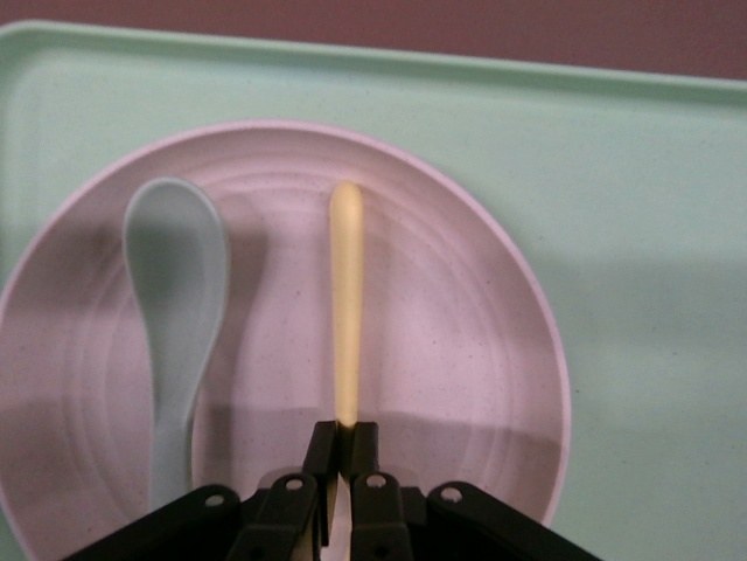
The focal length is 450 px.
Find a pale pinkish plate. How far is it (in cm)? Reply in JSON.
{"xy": [465, 376], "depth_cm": 17.3}
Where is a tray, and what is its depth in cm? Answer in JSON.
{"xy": [611, 172], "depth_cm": 16.8}
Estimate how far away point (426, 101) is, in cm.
16.8
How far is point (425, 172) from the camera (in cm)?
14.3
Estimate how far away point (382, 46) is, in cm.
16.9
